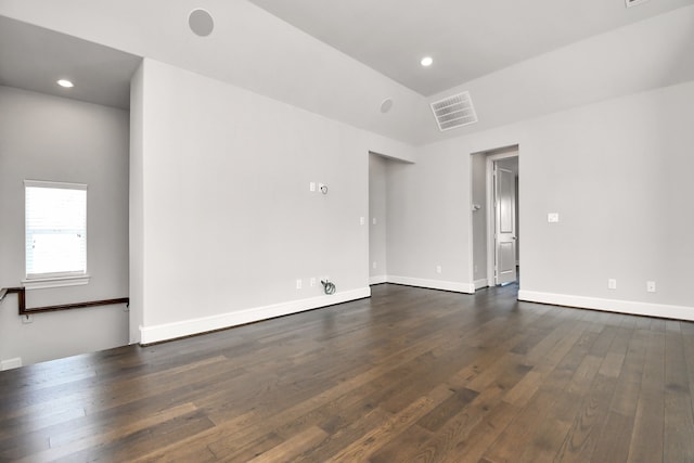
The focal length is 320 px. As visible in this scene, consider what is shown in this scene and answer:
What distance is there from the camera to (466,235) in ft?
17.9

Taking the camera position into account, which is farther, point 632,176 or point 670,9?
point 632,176

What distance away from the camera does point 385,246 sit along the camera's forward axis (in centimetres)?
662

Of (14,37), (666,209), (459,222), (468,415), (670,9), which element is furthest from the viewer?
(459,222)

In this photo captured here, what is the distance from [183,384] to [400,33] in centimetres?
391

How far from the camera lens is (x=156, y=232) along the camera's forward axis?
121 inches

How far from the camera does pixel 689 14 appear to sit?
3.13 m

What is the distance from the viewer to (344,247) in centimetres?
490

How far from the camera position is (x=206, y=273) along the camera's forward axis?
340cm

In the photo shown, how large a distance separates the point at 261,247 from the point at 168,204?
113 centimetres

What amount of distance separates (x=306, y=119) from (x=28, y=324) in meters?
4.13

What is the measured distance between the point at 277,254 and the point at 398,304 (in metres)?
1.95

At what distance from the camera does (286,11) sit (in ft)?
10.2

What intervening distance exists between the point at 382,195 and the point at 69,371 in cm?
540

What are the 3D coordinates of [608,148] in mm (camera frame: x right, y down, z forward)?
(3468, -1106, 4191)

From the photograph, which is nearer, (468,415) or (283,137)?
(468,415)

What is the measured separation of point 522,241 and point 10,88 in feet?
22.6

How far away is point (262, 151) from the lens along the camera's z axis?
389cm

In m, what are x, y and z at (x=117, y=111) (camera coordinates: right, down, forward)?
(-3.08, -1.61, 4.25)

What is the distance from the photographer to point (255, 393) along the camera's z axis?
2117 millimetres

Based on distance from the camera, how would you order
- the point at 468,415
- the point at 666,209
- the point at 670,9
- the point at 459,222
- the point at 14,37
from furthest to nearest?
1. the point at 459,222
2. the point at 666,209
3. the point at 670,9
4. the point at 14,37
5. the point at 468,415

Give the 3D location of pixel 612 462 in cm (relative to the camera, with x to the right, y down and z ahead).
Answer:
(121, 105, 144)

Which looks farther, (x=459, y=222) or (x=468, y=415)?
(x=459, y=222)
